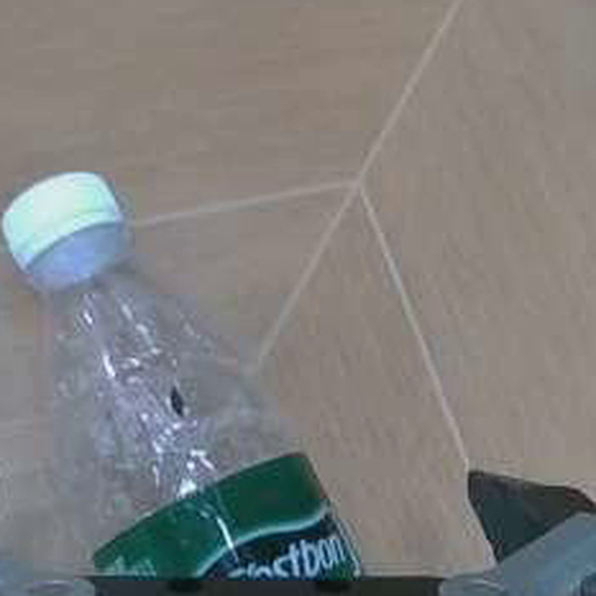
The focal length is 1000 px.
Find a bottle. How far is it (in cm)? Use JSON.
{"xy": [182, 477], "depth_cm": 23.2}
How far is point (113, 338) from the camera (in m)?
0.258
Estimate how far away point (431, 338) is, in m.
0.318
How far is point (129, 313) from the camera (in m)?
0.259
